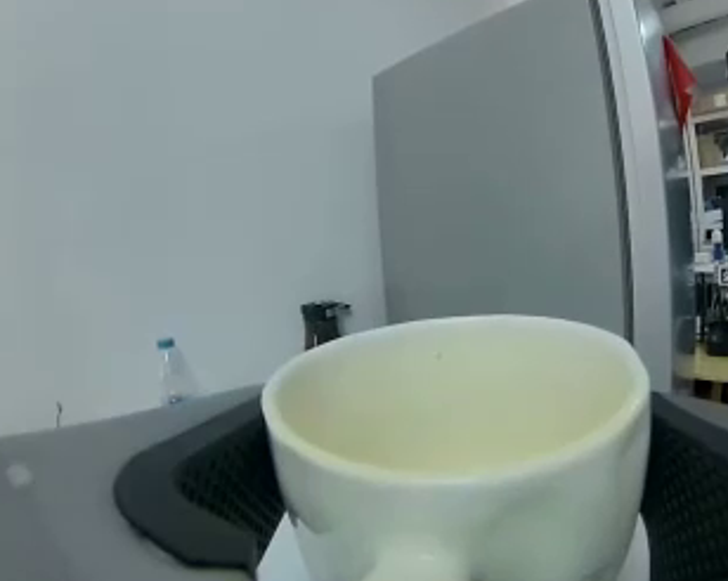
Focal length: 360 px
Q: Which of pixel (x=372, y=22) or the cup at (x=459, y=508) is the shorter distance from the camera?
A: the cup at (x=459, y=508)
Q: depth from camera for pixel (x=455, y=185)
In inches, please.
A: 21.8in
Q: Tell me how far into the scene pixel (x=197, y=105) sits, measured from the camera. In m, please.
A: 0.661m
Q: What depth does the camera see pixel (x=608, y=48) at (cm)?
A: 30.1cm
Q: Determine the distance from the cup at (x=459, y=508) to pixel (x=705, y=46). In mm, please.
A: 3528mm
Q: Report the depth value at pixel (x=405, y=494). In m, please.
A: 0.055m
